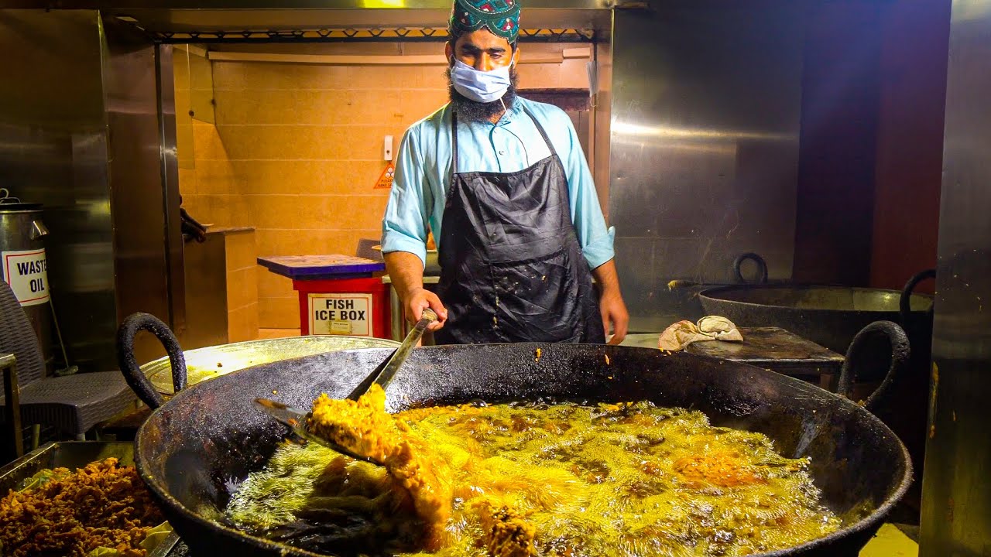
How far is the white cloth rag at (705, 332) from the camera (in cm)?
220.9
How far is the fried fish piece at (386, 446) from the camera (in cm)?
97.6
